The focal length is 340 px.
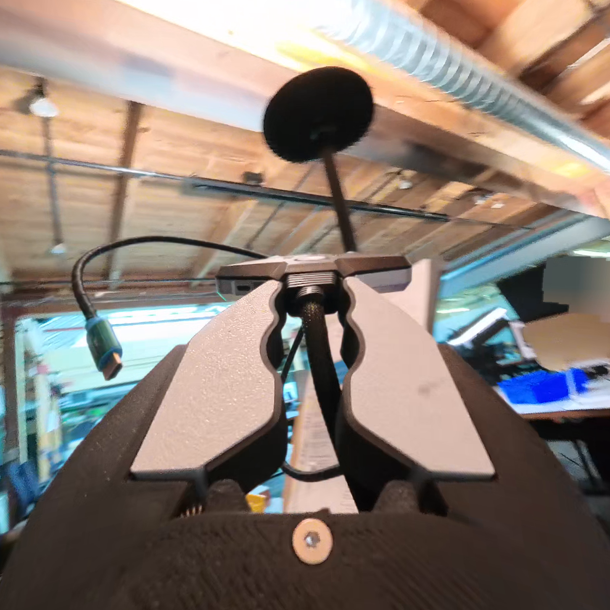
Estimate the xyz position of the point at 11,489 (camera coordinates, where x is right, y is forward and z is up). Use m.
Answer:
(-3.095, 3.639, -1.943)

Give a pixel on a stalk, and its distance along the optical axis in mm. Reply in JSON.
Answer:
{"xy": [339, 197], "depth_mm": 1110}

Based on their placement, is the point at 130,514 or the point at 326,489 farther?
the point at 326,489

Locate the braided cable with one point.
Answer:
(319,357)

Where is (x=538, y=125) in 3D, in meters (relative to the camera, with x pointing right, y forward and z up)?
(1.979, 2.827, 1.516)

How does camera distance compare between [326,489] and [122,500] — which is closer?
[122,500]

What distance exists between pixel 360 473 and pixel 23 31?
6.466 ft

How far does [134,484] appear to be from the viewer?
0.201 ft

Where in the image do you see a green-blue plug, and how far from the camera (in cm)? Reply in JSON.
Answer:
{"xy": [105, 348], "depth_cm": 12.6}

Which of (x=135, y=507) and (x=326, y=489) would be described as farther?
(x=326, y=489)

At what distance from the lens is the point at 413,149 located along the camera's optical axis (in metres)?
2.638

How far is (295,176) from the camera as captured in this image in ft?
13.381

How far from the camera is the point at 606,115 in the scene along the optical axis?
12.918ft

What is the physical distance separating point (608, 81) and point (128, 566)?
472.9 centimetres

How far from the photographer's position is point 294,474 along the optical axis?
0.323 metres

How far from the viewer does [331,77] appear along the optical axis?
3.332ft

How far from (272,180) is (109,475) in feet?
12.391

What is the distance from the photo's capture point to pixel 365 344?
0.307 ft

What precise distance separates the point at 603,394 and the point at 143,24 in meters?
2.614

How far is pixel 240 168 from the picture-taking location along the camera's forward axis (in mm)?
3712
